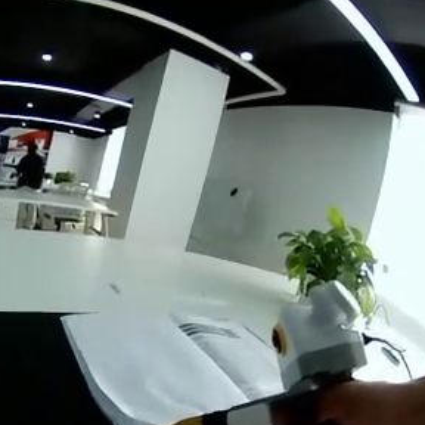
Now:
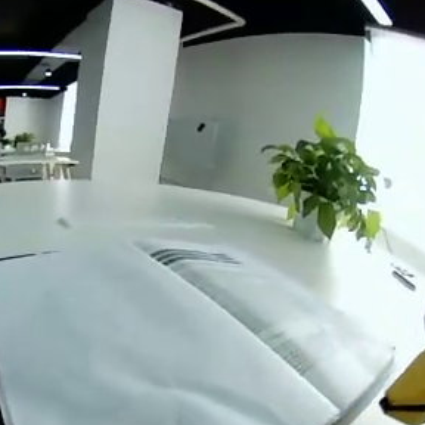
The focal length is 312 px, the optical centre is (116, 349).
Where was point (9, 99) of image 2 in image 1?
[56, 133]
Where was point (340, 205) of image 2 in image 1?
hidden
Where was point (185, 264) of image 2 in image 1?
[201, 336]
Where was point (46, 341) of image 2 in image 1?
[116, 375]
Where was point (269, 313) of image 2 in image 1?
[250, 376]
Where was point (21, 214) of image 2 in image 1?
[81, 273]
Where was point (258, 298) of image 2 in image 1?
[246, 365]
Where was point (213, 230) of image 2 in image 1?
[226, 307]
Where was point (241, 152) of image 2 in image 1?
[267, 220]
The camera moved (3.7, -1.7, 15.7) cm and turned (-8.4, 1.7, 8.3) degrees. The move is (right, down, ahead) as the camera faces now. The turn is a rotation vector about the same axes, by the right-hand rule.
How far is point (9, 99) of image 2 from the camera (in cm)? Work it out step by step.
In image 1: (56, 133)
Lens distortion: too large to triangulate
Estimated depth ≈ 463.9 cm
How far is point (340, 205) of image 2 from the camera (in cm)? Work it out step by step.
In image 1: hidden, so can't triangulate
Estimated depth ≈ 59.9 cm
